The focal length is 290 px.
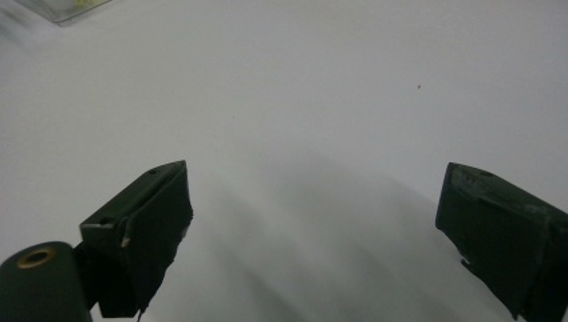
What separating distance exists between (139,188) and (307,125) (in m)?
0.12

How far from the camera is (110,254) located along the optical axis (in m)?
0.06

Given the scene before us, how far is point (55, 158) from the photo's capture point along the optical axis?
0.17 m

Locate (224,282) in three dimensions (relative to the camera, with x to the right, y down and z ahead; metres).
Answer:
(-0.025, 0.051, 0.123)

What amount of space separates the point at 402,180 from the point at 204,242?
0.331ft

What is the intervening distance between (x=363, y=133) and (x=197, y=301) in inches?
4.71

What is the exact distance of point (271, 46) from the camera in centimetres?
23.3

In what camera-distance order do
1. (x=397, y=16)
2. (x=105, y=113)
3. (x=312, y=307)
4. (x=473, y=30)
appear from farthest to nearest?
(x=397, y=16) > (x=473, y=30) > (x=105, y=113) > (x=312, y=307)

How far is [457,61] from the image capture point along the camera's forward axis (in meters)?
0.20

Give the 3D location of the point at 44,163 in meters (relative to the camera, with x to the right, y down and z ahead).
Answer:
(-0.143, 0.001, 0.173)

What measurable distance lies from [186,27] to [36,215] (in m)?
0.19

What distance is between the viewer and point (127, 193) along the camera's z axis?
0.236ft

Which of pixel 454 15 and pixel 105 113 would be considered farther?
pixel 454 15

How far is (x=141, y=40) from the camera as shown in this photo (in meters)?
0.26

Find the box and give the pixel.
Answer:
[63,7]

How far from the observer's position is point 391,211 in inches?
5.36

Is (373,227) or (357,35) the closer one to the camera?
(373,227)

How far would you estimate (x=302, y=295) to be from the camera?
0.12 metres
